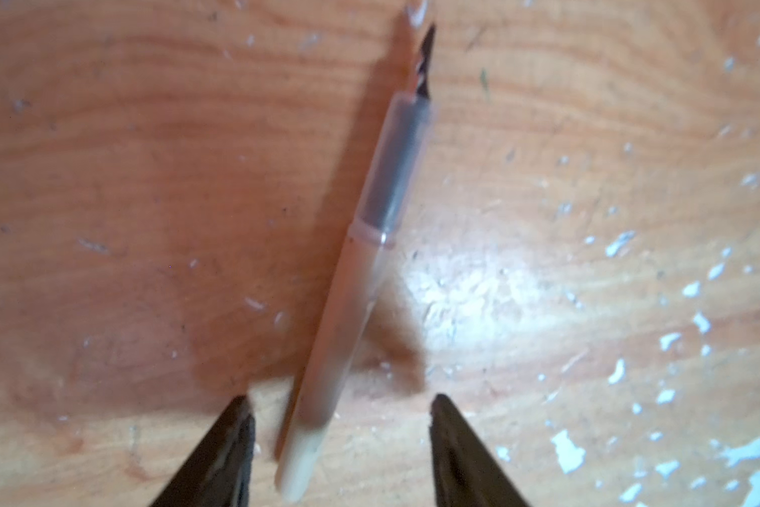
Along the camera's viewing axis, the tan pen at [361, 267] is 83 millimeters out.
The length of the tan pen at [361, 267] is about 130 millimeters.
